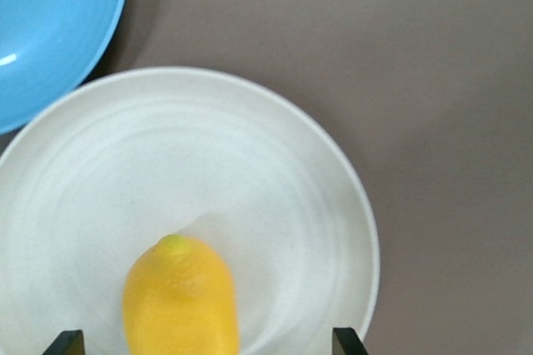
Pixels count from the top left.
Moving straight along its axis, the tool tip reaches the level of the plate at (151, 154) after 79 millimeters.
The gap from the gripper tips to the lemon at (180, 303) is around 33 millimeters.
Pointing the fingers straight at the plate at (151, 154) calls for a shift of 36 millimeters to the left and 67 millimeters up.
